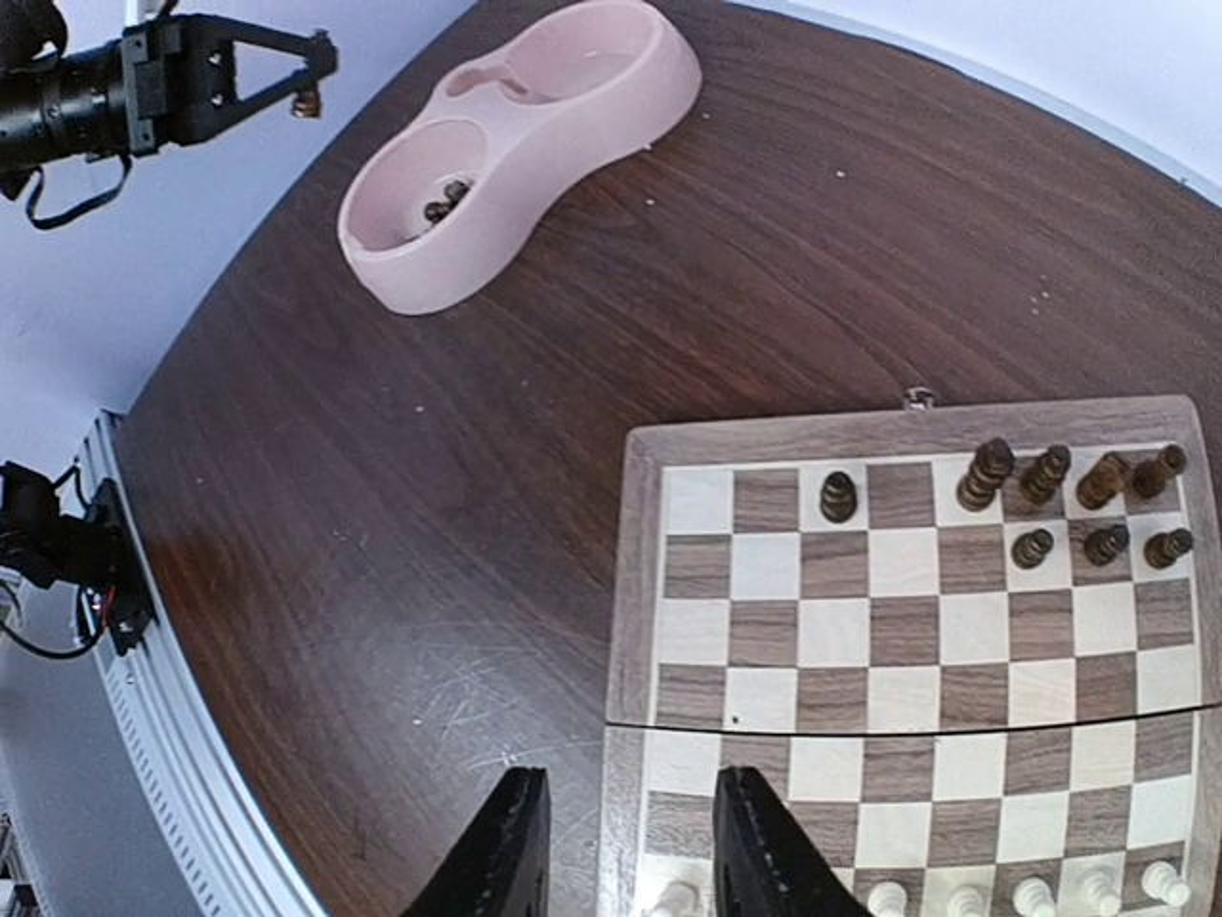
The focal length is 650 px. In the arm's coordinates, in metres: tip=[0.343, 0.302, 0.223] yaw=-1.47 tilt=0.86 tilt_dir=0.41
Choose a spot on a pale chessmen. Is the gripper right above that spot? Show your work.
Pale chessmen: at (1096, 883)
Where the gripper would land: (776, 738)
Offset right in the picture: about 0.137 m
Offset up in the picture: about -0.082 m
Picture right, in the arm's axes = (cos(yaw), sin(yaw)) = (cos(-1.47), sin(-1.47)) = (0.101, -0.995)
Picture up, in the arm's axes = (-sin(yaw), cos(yaw)) = (0.995, 0.101)
Move = offset right * picture right + offset up * picture up = 0.137 * (0.101, -0.995) + (-0.082) * (0.995, 0.101) = (-0.068, -0.145) m
Target = tip + move = (0.343, 0.302) + (-0.068, -0.145) = (0.275, 0.157) m
Distance to move = sqrt((-0.068)^2 + (-0.145)^2) = 0.160 m
Lined up (within 0.02 m)? 0.160 >= 0.02, so no
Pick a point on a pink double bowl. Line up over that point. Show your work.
Pink double bowl: at (430, 253)
Where the gripper would land: (776, 738)
Offset right in the picture: about -0.183 m
Offset up in the picture: about 0.286 m
Picture right, in the arm's axes = (cos(yaw), sin(yaw)) = (cos(-1.47), sin(-1.47)) = (0.101, -0.995)
Picture up, in the arm's axes = (-sin(yaw), cos(yaw)) = (0.995, 0.101)
Move = offset right * picture right + offset up * picture up = -0.183 * (0.101, -0.995) + 0.286 * (0.995, 0.101) = (0.266, 0.211) m
Target = tip + move = (0.343, 0.302) + (0.266, 0.211) = (0.609, 0.513) m
Distance to move = sqrt(0.266^2 + 0.211^2) = 0.340 m
Lined up before the move (within 0.02 m)? 0.340 >= 0.02, so no
